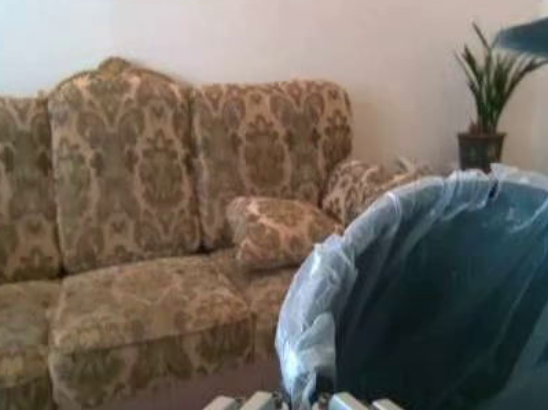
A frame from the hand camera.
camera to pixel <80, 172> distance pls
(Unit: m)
1.69 m

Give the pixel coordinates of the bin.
<474, 317>

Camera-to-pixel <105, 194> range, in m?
1.71 m

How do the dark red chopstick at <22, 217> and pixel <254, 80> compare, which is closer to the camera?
I'd need a view that shows the dark red chopstick, and this one doesn't.

